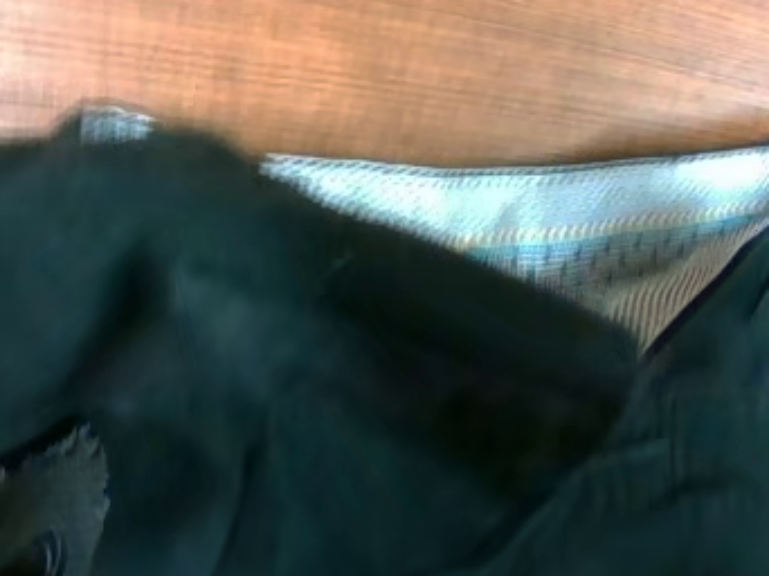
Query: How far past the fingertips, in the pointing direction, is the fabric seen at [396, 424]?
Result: 0.074 metres.
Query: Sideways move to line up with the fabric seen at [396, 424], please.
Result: Left 0.017 metres.
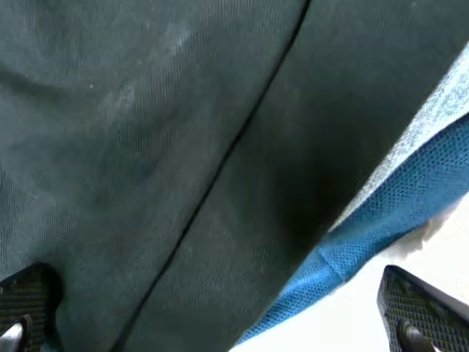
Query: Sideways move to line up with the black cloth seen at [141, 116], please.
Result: Left 0.015 metres.
